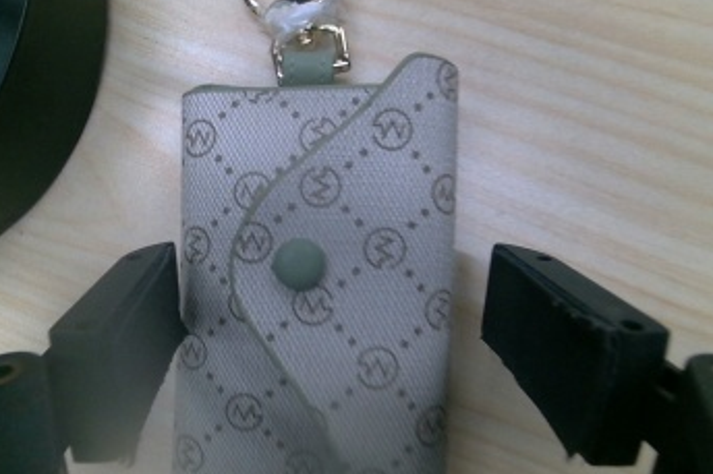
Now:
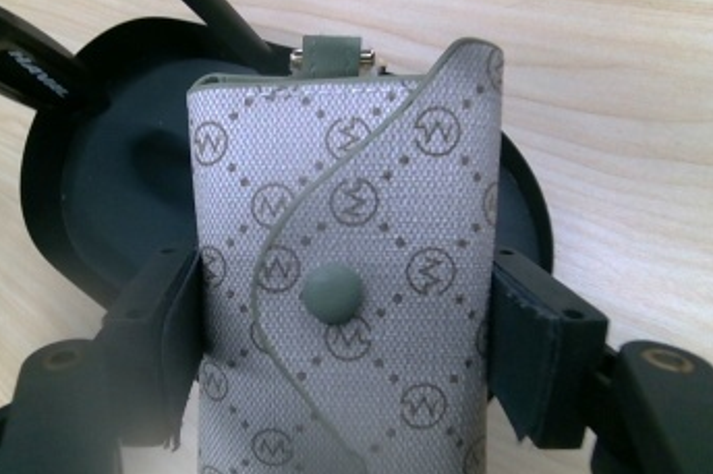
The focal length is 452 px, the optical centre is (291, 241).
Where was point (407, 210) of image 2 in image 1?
moved
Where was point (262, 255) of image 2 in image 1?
moved
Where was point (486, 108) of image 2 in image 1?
moved
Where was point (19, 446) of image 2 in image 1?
on the gripper
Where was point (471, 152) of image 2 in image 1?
moved
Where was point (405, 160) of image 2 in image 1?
moved
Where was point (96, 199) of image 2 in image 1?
out of view
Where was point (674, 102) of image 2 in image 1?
out of view
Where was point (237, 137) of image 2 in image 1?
moved
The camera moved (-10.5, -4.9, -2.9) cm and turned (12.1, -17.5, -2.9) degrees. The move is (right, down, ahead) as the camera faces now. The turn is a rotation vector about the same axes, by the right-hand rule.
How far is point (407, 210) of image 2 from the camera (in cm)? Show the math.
Match in image 1: it moved, so can't triangulate
Depth ≈ 7.7 cm
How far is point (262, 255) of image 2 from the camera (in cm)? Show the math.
Match in image 1: it moved, so can't triangulate
Depth ≈ 8.1 cm
